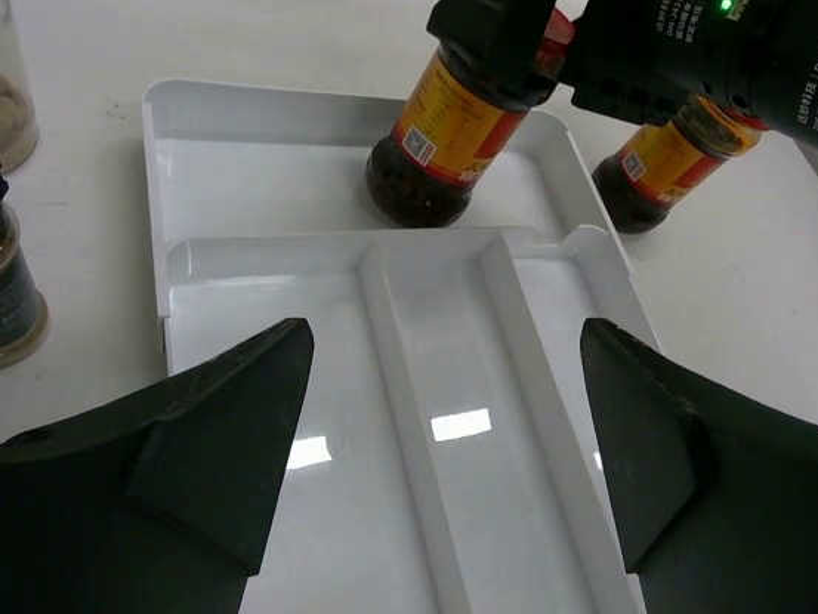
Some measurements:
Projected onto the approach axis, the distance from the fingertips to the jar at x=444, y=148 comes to 15.1 centimeters.
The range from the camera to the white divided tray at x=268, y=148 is 34.6 centimeters.
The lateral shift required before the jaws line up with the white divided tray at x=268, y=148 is 11.2 centimeters to the left.
